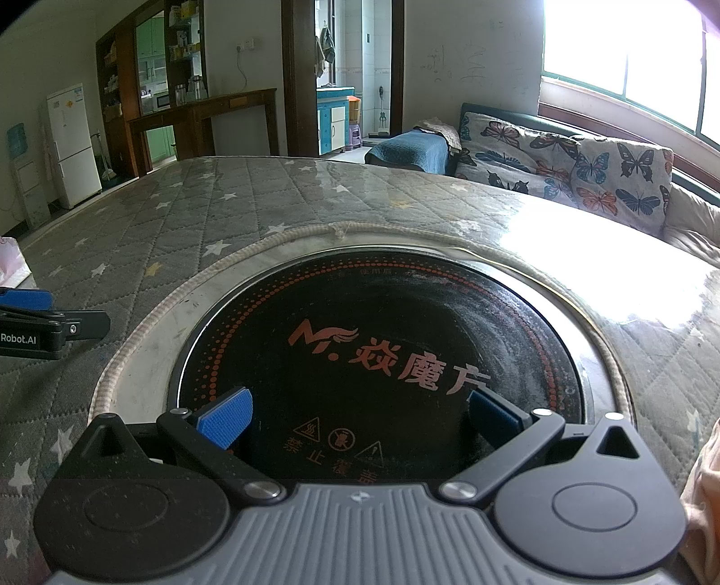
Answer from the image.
(1) How far from the camera would you say the spot at pixel (518, 138) is in meters? Leave out the unit.
Solution: 1.317
(2) Compute the depth of the spot at pixel (451, 391) in camera coordinates. (in meters) Leave out the unit.
Solution: 0.160
(3) How long would a straight line from the spot at pixel (118, 182) to the spot at pixel (518, 138) be in meters? Leave out the unit.
Solution: 4.176
(4) what depth is the spot at pixel (145, 238) at
(in meters) Leave out the unit.
Solution: 0.301
(5) Which of the spot at pixel (90, 368) or the spot at pixel (118, 182) is the shorter distance from the camera?
Solution: spot at pixel (90, 368)
